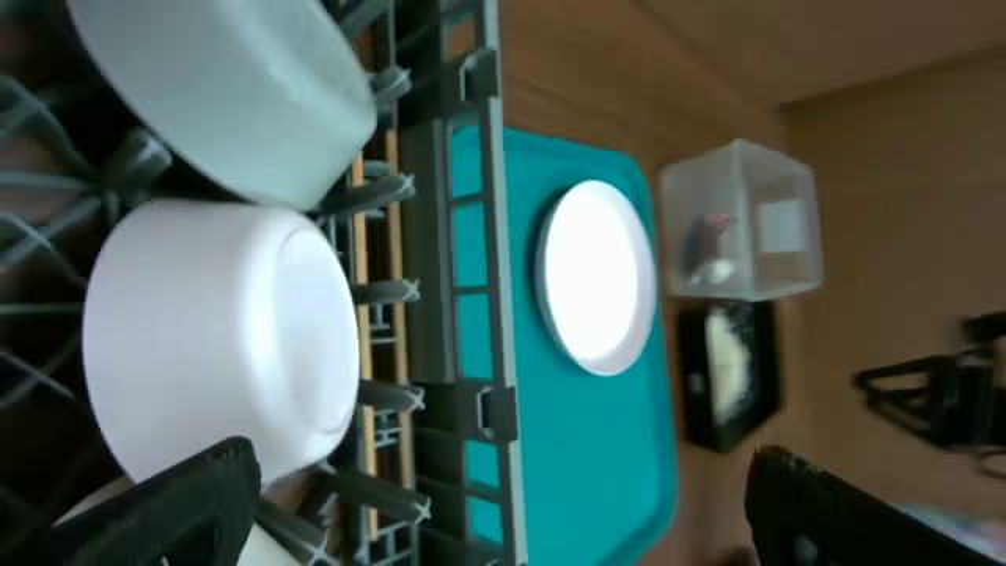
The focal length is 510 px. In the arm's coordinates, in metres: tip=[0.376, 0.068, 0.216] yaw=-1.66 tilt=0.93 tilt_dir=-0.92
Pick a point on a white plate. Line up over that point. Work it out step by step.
White plate: pixel (594, 280)
Spot straight below the gripper: (287, 410)
Gap right in the image ~ 0.343 m
Gap up in the image ~ 0.084 m
Image right, in the arm's axes = (cos(yaw), sin(yaw)) = (cos(-1.66), sin(-1.66)) = (-0.089, -0.996)
Image up, in the arm's axes = (-sin(yaw), cos(yaw)) = (0.996, -0.089)
Move = gap right * image right + gap up * image up = 0.343 * (-0.089, -0.996) + 0.084 * (0.996, -0.089) = (0.053, -0.349) m
Goal = tip + move = (0.376, 0.068) + (0.053, -0.349) = (0.429, -0.281) m
Length of the move = sqrt(0.053**2 + (-0.349)**2) = 0.353 m
Lined up to begin with (within 0.02 m)? 0.353 >= 0.02, so no
